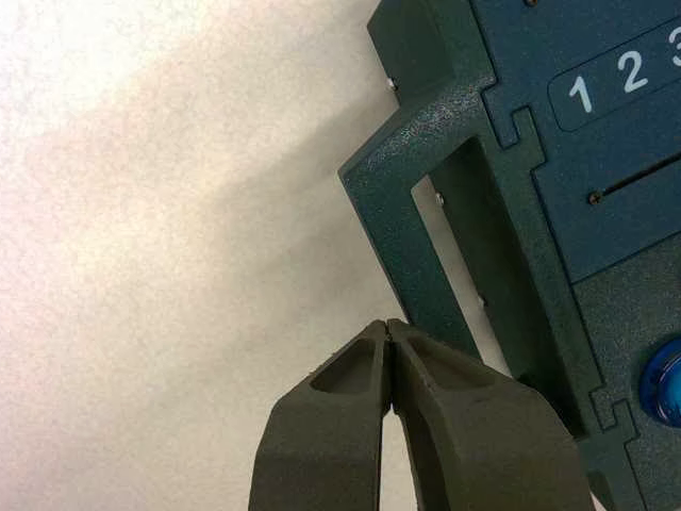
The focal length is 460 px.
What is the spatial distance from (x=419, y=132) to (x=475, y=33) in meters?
0.030

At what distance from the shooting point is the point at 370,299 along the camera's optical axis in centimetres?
20.4

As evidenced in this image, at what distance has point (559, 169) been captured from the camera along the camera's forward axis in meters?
0.133

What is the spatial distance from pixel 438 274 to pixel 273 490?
85 millimetres

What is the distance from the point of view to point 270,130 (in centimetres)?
18.7

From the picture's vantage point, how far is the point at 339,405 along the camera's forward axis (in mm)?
83

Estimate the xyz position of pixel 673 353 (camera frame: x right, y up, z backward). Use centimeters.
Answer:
(11.1, -3.3, -14.8)

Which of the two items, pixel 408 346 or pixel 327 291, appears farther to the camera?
pixel 327 291

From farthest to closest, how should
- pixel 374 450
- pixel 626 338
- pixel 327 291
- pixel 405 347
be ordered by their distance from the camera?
pixel 327 291, pixel 626 338, pixel 405 347, pixel 374 450

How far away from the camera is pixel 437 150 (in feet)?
0.427

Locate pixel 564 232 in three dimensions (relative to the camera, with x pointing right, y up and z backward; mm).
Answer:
(68, 7, -137)

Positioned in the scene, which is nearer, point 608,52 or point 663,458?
point 608,52

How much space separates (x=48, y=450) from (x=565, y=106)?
0.248 m

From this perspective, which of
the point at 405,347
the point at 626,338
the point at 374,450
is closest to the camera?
the point at 374,450

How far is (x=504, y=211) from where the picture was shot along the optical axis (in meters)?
0.137

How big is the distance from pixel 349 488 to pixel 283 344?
0.141m

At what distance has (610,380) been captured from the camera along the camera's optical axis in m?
0.151

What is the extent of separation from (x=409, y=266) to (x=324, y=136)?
3.06 inches

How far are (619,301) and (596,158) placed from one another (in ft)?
0.155

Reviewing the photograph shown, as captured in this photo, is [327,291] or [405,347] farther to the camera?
[327,291]

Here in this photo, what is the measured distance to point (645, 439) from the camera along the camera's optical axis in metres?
0.157

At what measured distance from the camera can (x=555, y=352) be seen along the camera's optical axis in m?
0.148

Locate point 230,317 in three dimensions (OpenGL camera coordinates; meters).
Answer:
(-0.047, -0.027, -0.202)
